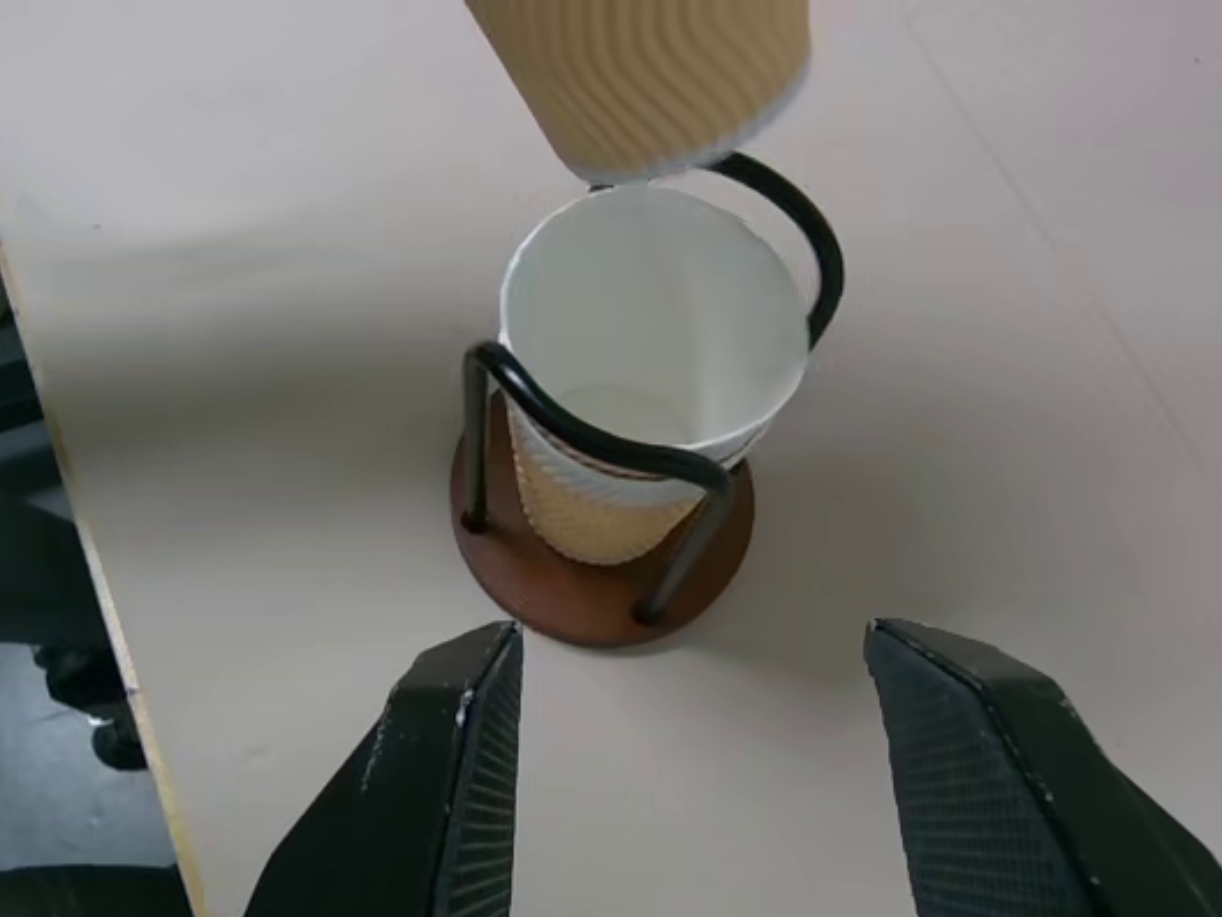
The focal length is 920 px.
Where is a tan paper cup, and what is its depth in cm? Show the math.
Pixel: (639, 91)
Edge pixels: (519, 91), (794, 91)
Apparent size = 794 - 519 = 275 px
Real size ≈ 5.0 cm
Depth = focal length · real size / apparent size = 920 · 5.0 / 275 = 16.7 cm
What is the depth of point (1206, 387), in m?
0.376
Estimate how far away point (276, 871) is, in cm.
6.4
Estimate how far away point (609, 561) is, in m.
0.294
